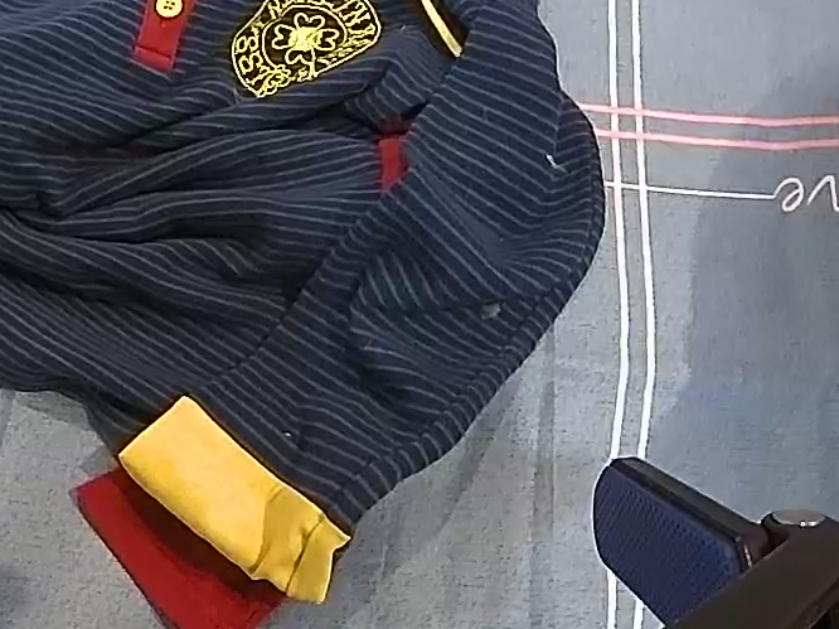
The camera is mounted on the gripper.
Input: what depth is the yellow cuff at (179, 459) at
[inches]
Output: Roughly 13.2 inches
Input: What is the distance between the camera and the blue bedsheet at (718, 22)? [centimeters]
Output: Roughly 46.3 centimeters
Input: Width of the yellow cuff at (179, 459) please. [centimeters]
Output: Roughly 3.5 centimeters
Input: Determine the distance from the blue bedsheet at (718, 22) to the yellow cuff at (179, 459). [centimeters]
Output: Roughly 35.8 centimeters
